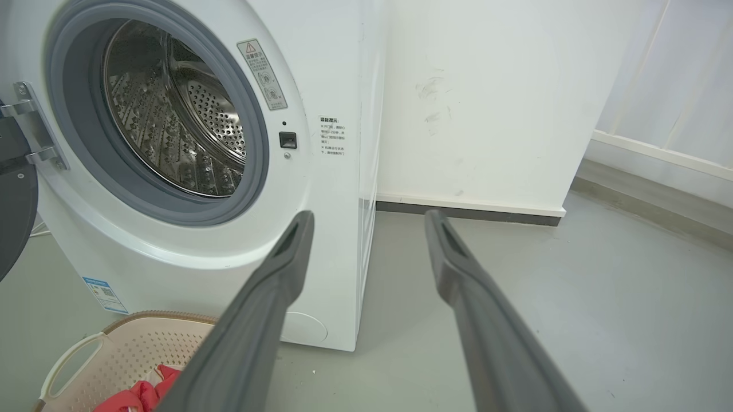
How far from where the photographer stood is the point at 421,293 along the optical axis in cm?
76.9

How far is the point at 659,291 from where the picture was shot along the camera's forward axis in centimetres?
78.0

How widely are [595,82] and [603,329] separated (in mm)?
681

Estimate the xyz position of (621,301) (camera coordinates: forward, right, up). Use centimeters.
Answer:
(75.0, 71.6, -27.8)

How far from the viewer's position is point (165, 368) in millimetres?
546

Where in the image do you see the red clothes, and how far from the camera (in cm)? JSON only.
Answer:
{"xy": [146, 392], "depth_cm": 42.6}

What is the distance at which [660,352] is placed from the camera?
2.040 ft

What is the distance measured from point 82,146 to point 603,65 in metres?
1.212

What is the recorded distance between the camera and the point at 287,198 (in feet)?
1.408

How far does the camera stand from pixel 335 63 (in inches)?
12.02

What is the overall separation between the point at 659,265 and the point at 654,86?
788 mm

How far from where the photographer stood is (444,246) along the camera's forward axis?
93mm

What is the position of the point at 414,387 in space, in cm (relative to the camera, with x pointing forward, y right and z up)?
(56.1, 10.2, -37.7)

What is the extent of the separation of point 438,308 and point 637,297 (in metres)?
0.583

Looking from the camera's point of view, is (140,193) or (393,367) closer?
(140,193)

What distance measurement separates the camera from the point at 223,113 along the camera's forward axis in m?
0.794

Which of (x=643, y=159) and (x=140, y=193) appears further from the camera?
(x=643, y=159)

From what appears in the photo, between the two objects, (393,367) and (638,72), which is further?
(638,72)

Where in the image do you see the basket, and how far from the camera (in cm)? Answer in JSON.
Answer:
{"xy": [114, 349], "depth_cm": 49.2}
